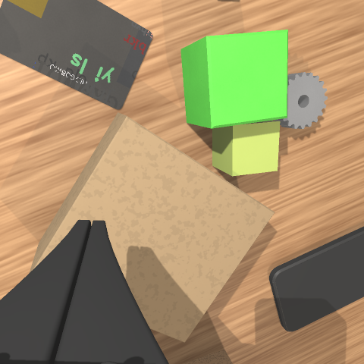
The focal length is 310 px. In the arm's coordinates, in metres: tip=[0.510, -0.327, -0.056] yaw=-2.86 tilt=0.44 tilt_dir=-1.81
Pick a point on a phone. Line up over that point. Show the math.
Phone: at (337, 273)
Going straight down, the gripper lands at: (91, 195)
Offset right in the image ≈ 0.216 m
Offset up in the image ≈ -0.095 m
Image right, in the arm's axes = (cos(yaw), sin(yaw)) = (cos(-2.86), sin(-2.86)) = (-0.961, -0.278)
Image up, in the arm's axes = (-sin(yaw), cos(yaw)) = (0.278, -0.961)
Move = offset right · image right + offset up · image up = 0.216 · (-0.961, -0.278) + (-0.095) · (0.278, -0.961) = (-0.234, 0.031) m
New position = tip + move = (0.510, -0.327) + (-0.234, 0.031) = (0.276, -0.296) m
Distance to move = √((-0.234)² + 0.031²) = 0.236 m
Lined up before moving (within 0.02 m)? 0.236 ≥ 0.02, so no
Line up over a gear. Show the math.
Gear: at (306, 101)
Going straight down, the gripper lands at: (91, 195)
Offset right in the image ≈ 0.154 m
Offset up in the image ≈ 0.053 m
Image right, in the arm's axes = (cos(yaw), sin(yaw)) = (cos(-2.86), sin(-2.86)) = (-0.961, -0.278)
Image up, in the arm's axes = (-sin(yaw), cos(yaw)) = (0.278, -0.961)
Move = offset right · image right + offset up · image up = 0.154 · (-0.961, -0.278) + 0.053 · (0.278, -0.961) = (-0.133, -0.094) m
New position = tip + move = (0.510, -0.327) + (-0.133, -0.094) = (0.377, -0.421) m
Distance to move = √((-0.133)² + (-0.094)²) = 0.163 m
Lined up before moving (within 0.02 m)? 0.163 ≥ 0.02, so no
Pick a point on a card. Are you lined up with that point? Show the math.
Card: at (73, 44)
Going straight down, the gripper lands at: (91, 195)
Offset right in the image ≈ -0.007 m
Offset up in the image ≈ 0.083 m
Image right, in the arm's axes = (cos(yaw), sin(yaw)) = (cos(-2.86), sin(-2.86)) = (-0.961, -0.278)
Image up, in the arm's axes = (-sin(yaw), cos(yaw)) = (0.278, -0.961)
Move = offset right · image right + offset up · image up = -0.007 · (-0.961, -0.278) + 0.083 · (0.278, -0.961) = (0.030, -0.078) m
New position = tip + move = (0.510, -0.327) + (0.030, -0.078) = (0.540, -0.405) m
Distance to move = √(0.030² + (-0.078)²) = 0.084 m
Lined up (within 0.02 m)? 0.084 ≥ 0.02, so no
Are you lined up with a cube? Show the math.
Cube: at (247, 148)
Going straight down, the gripper lands at: (91, 195)
Offset right in the image ≈ 0.099 m
Offset up in the image ≈ 0.023 m
Image right, in the arm's axes = (cos(yaw), sin(yaw)) = (cos(-2.86), sin(-2.86)) = (-0.961, -0.278)
Image up, in the arm's axes = (-sin(yaw), cos(yaw)) = (0.278, -0.961)
Move = offset right · image right + offset up · image up = 0.099 · (-0.961, -0.278) + 0.023 · (0.278, -0.961) = (-0.089, -0.050) m
New position = tip + move = (0.510, -0.327) + (-0.089, -0.050) = (0.421, -0.377) m
Distance to move = √((-0.089)² + (-0.050)²) = 0.102 m
Lined up (within 0.02 m)? 0.102 ≥ 0.02, so no
